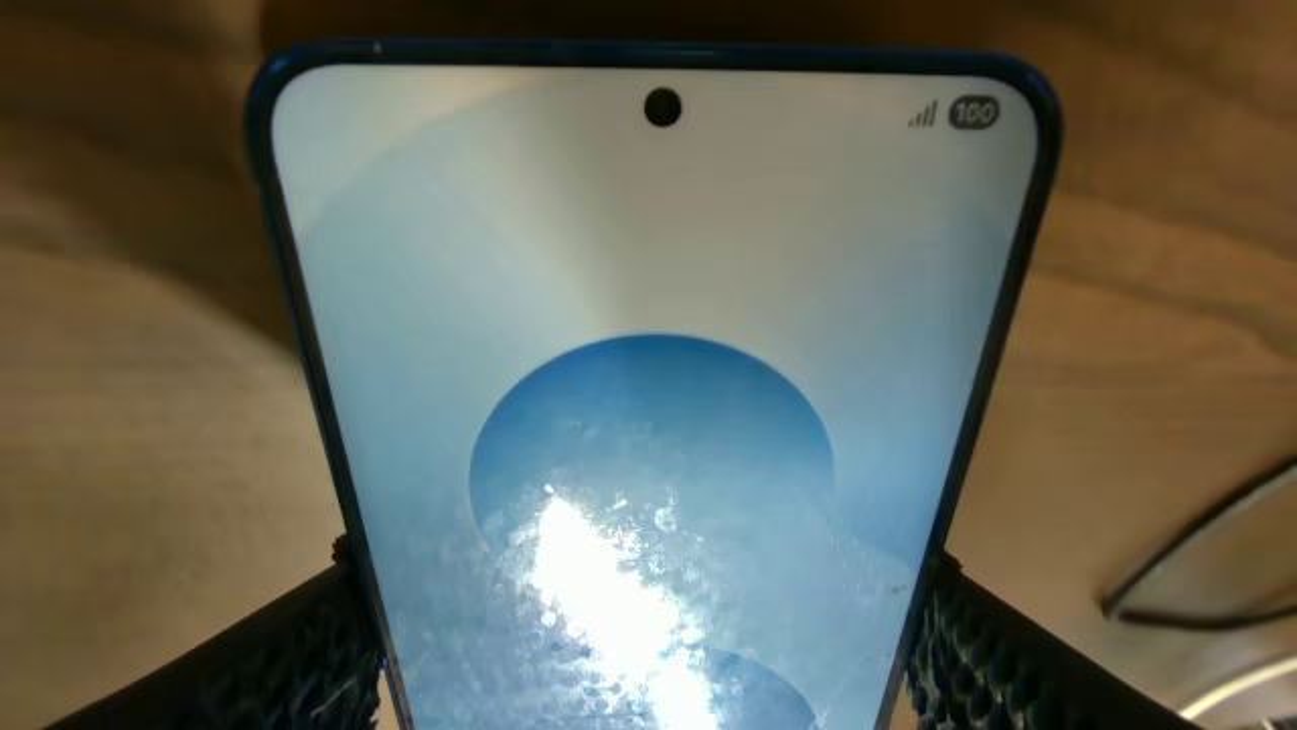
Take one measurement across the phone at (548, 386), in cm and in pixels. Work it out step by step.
Actual size ≈ 7.1 cm
Edges: (310, 382), (987, 394)
Size in pixels = sqrt((987 - 310)^2 + (394 - 382)^2) = 677 px
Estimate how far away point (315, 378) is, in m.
0.067
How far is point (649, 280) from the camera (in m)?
0.063
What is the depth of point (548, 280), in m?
0.063
